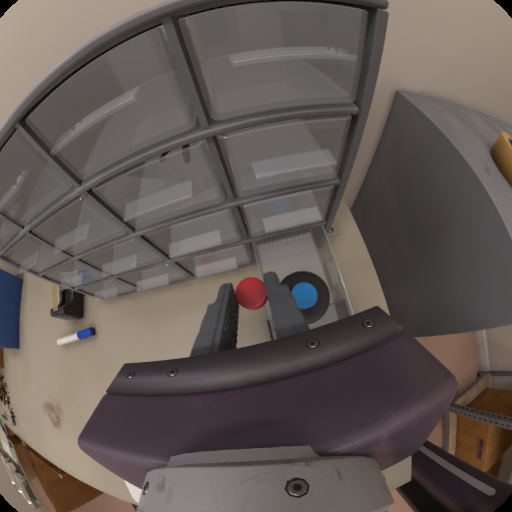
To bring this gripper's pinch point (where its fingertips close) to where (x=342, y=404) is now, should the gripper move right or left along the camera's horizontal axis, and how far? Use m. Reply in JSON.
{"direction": "right", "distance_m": 0.024}

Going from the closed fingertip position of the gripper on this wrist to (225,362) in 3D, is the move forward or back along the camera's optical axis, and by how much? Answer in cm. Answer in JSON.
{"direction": "back", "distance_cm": 11.8}

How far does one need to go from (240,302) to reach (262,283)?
0.082 ft

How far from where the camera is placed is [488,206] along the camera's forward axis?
0.490 ft

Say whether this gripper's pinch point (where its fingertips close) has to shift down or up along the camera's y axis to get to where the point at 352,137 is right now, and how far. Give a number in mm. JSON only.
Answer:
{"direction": "up", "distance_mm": 113}

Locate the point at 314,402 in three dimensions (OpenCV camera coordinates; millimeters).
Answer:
(14, 35, 40)

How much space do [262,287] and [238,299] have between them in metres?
0.023

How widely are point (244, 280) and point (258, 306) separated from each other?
0.026 meters

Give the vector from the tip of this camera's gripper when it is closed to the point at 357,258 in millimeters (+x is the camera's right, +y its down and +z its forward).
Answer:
(157, -26, 108)

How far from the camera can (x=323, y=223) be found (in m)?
0.232

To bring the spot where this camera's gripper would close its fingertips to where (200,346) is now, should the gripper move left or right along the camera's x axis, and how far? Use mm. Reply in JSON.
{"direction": "left", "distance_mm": 23}

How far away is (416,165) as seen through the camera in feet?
0.908

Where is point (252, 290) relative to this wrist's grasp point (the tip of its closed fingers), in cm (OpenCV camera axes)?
(0.2, 0.0, -0.4)

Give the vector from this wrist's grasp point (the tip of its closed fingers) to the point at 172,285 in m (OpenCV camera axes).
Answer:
(-0.127, 0.016, 0.128)

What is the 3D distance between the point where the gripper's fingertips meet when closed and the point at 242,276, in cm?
12.1

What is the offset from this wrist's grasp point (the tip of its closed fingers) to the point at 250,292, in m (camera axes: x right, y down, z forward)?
(0.000, 0.001, -0.004)

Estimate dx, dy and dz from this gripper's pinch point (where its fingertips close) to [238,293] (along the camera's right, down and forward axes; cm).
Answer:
(-1.1, 0.3, -0.3)

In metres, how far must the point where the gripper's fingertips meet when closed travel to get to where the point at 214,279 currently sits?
0.136

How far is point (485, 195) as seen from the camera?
0.492ft

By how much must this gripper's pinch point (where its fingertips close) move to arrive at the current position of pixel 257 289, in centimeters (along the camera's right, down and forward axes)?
(0.6, -0.1, -0.4)
